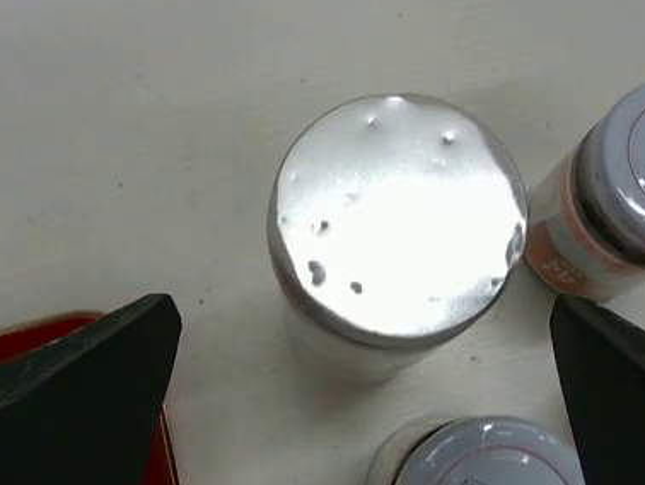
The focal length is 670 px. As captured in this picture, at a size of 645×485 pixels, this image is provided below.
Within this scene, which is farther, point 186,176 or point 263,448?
point 186,176

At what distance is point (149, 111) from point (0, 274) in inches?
3.70

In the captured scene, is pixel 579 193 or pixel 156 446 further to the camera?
pixel 156 446

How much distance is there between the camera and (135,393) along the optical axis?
132 millimetres

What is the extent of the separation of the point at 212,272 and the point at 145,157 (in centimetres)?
6.1

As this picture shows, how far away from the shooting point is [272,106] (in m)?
0.31

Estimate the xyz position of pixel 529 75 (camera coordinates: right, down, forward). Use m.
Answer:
(0.103, -0.083, 0.322)

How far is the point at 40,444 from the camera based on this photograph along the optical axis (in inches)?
3.86

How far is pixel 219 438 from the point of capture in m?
0.28

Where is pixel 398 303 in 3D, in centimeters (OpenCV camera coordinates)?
(1.6, 1.3, 14.1)

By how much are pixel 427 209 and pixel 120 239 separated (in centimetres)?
18.6

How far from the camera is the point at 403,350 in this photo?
14.5 centimetres

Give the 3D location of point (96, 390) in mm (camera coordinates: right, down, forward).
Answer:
(-38, 25, 115)

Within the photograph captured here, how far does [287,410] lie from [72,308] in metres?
0.10

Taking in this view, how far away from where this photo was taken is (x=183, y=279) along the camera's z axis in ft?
0.96

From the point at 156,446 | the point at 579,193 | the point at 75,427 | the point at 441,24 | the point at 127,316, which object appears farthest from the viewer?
the point at 441,24

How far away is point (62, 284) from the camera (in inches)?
11.42

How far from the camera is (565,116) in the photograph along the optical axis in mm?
317

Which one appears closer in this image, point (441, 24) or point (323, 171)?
point (323, 171)

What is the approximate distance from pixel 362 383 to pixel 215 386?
0.200ft

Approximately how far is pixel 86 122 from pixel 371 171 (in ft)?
0.67

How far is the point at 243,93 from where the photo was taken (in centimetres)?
31.5

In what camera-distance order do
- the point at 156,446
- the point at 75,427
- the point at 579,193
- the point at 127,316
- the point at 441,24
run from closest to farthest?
the point at 75,427 → the point at 127,316 → the point at 579,193 → the point at 156,446 → the point at 441,24
